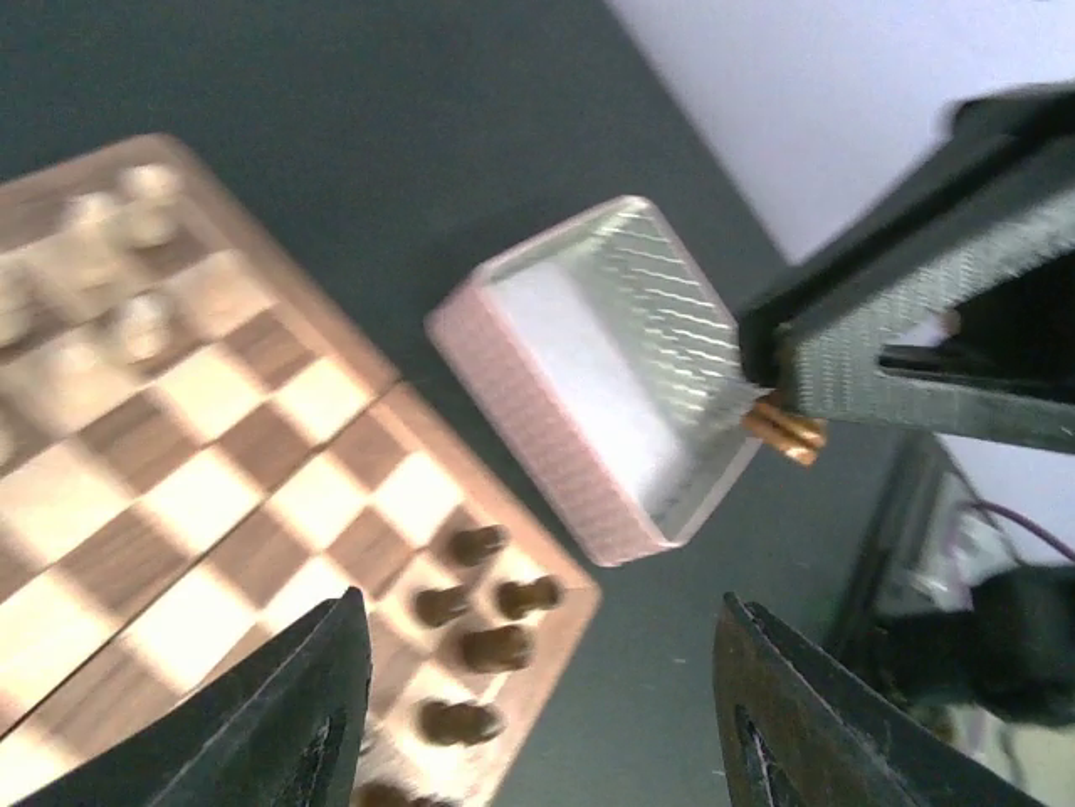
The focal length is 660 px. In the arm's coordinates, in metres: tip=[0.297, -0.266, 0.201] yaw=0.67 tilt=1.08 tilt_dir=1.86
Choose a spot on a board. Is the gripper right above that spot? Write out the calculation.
Board: at (222, 474)
Spot straight below the gripper: (239, 713)
Error right in the image ≈ -0.029 m
Error up in the image ≈ 0.076 m
Image right, in the arm's axes = (cos(yaw), sin(yaw)) = (cos(0.67), sin(0.67)) = (0.784, 0.621)
Image up, in the arm's axes = (-sin(yaw), cos(yaw)) = (-0.621, 0.784)
Move = error right × image right + error up × image up = -0.029 × (0.784, 0.621) + 0.076 × (-0.621, 0.784) = (-0.070, 0.042) m
New position = tip + move = (0.297, -0.266) + (-0.070, 0.042) = (0.227, -0.224) m
Distance to move = √((-0.070)² + 0.042²) = 0.082 m
Lined up (within 0.02 m)? 0.082 ≥ 0.02, so no
